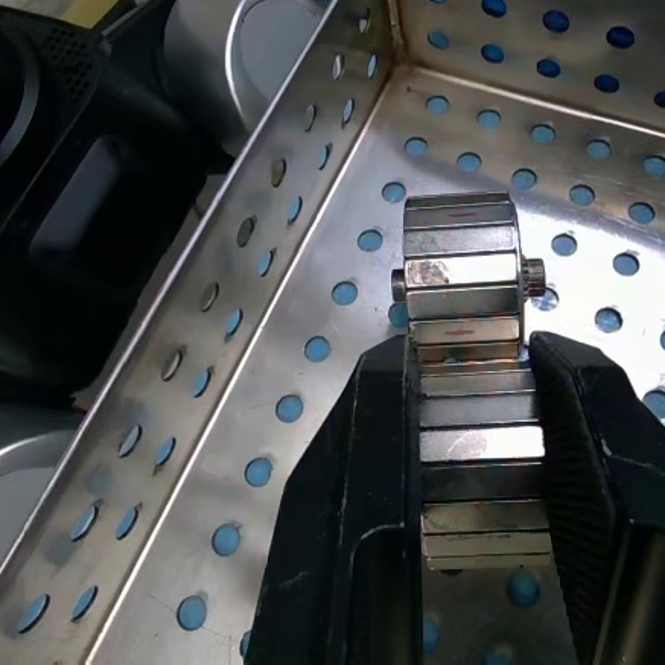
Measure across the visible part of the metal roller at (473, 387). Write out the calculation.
Real size: about 6.0 cm
Edges: (464, 193), (482, 567)
Size in pixels = sqrt((482 - 464)^2 + (567 - 193)^2) = 374 px
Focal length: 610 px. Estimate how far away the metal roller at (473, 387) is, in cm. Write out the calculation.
Depth = focal length * real size / size in pixels = 610 * 6.0 / 374 = 9.8 cm
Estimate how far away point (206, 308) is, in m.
0.125
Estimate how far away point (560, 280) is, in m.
0.141
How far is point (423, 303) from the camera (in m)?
0.095
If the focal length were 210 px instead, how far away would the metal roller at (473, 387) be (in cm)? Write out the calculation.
Depth = focal length * real size / size in pixels = 210 * 6.0 / 374 = 3.4 cm
